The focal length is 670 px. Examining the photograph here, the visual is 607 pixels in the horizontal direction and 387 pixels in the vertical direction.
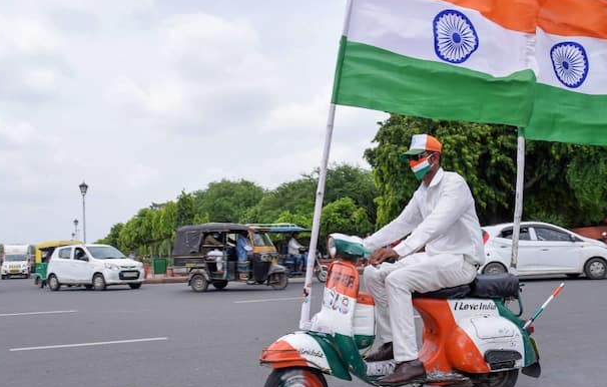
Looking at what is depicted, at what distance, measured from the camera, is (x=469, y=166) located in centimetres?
2662

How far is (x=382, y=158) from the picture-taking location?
29.4 meters

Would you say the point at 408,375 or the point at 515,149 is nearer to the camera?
the point at 408,375

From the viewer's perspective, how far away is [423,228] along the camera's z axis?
15.9 feet

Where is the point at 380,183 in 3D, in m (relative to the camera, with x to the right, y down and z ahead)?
(3.54, -0.44, 31.12)

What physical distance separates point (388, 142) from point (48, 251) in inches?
1103

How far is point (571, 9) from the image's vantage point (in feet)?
22.5

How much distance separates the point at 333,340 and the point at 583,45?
426 cm

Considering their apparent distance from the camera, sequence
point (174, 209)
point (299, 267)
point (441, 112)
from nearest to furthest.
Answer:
point (441, 112), point (299, 267), point (174, 209)

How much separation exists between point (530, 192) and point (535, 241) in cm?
1326

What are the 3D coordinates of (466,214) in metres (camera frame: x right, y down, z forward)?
(1.24, 0.16, 5.13)

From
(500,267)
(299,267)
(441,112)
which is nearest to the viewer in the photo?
(441,112)

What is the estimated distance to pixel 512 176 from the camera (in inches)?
1112

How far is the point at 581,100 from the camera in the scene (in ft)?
22.4

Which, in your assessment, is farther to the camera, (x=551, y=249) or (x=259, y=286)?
(x=259, y=286)

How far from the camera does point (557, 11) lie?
677cm

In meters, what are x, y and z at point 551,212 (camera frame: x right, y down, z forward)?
(12.33, 0.92, 33.45)

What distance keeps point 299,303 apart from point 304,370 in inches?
397

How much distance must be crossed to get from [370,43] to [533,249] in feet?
46.7

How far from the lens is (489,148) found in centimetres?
2747

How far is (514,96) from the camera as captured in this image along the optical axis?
6.25 m

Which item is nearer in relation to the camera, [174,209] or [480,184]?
[480,184]

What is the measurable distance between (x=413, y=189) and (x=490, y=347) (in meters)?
23.9
